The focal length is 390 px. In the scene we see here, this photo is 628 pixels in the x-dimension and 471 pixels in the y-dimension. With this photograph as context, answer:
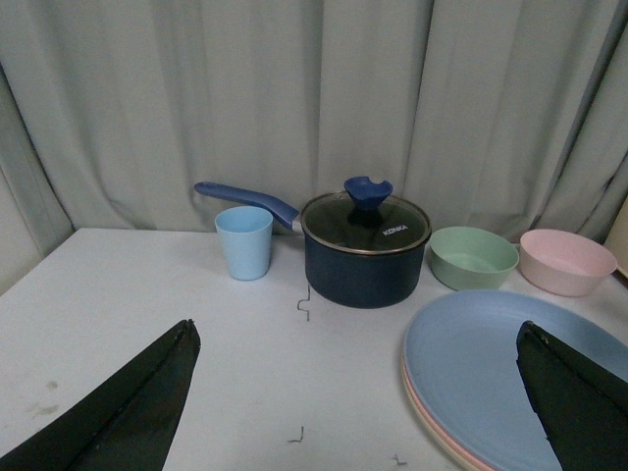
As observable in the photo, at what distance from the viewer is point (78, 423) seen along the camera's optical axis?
0.07m

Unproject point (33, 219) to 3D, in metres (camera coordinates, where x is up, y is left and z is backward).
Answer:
(0.032, 0.407, -0.564)

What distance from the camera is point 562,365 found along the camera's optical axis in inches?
3.25

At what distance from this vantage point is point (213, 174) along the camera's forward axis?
574mm

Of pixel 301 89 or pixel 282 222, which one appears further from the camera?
pixel 282 222

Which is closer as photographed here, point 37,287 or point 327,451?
point 327,451

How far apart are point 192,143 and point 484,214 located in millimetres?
451

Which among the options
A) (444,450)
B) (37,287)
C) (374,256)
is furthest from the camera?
(37,287)

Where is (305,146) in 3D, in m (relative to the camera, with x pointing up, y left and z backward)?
(0.131, 0.012, -0.544)

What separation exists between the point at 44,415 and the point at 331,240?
1.097ft

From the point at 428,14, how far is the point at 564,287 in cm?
38.9

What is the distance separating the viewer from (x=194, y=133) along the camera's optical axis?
54.4 centimetres

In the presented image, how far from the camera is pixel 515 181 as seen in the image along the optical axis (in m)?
0.57

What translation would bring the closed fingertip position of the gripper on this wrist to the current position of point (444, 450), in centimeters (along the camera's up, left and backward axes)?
(-15.7, -10.3, -23.0)

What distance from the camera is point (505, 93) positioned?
0.51 m

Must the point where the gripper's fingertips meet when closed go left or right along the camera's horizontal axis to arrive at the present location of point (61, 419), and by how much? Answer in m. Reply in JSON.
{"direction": "left", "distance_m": 0.052}

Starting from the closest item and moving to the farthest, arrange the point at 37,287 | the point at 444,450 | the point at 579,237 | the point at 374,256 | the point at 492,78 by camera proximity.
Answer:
the point at 444,450
the point at 374,256
the point at 492,78
the point at 37,287
the point at 579,237

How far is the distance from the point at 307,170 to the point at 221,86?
15.9 cm

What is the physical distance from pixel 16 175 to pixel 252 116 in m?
0.34

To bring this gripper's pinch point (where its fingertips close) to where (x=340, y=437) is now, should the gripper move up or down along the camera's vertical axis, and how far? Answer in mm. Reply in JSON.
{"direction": "down", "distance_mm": 153}

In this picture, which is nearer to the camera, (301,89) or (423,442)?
(423,442)

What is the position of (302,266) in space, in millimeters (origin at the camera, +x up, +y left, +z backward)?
(-37, 17, -576)

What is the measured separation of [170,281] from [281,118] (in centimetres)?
26.9

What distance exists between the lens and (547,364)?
3.44 inches

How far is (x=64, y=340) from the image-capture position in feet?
1.47

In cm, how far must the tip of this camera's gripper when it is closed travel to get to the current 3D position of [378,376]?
32.9

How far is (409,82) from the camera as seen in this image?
492 millimetres
